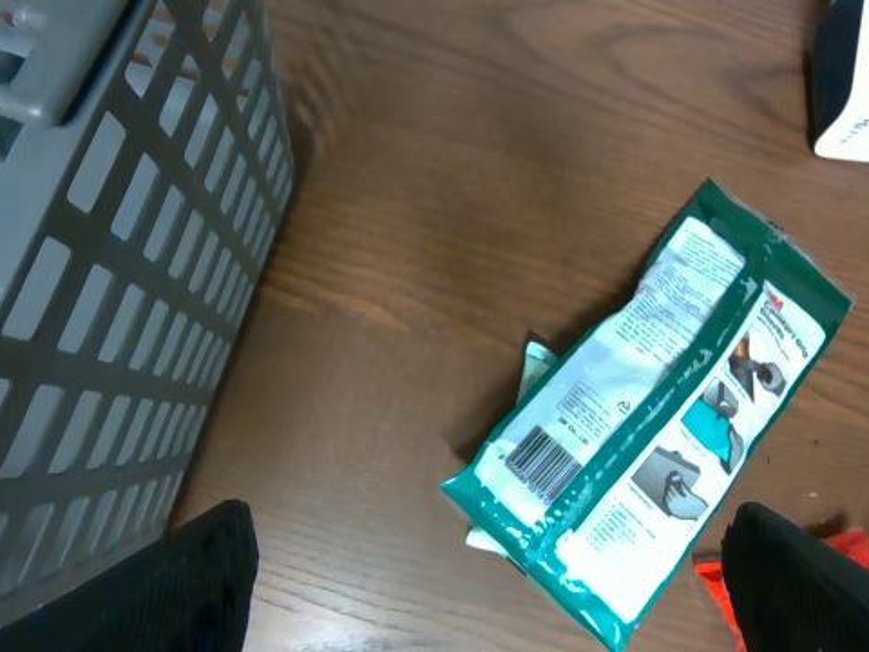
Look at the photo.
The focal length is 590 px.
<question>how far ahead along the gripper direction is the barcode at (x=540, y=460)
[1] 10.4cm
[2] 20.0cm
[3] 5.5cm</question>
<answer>2</answer>
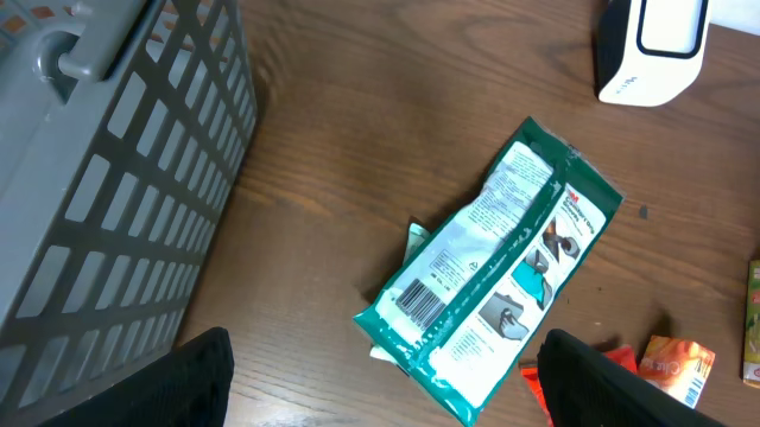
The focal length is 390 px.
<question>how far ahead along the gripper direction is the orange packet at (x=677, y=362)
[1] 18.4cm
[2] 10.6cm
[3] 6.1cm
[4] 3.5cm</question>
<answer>1</answer>
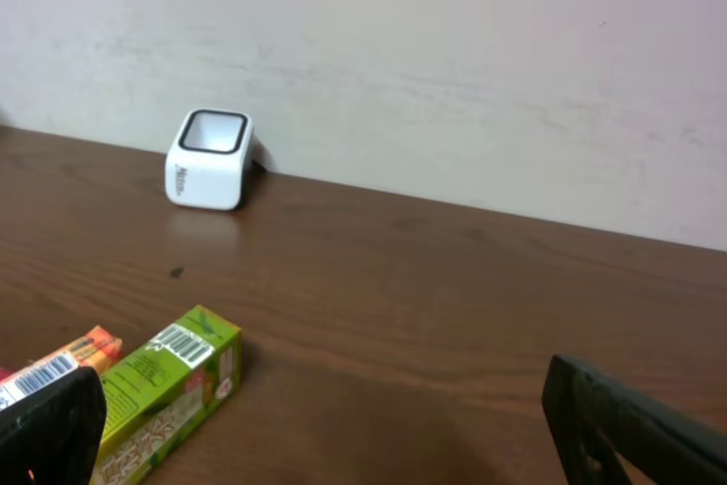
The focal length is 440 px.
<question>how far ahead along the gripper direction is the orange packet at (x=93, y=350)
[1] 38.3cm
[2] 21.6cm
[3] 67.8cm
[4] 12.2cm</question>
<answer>4</answer>
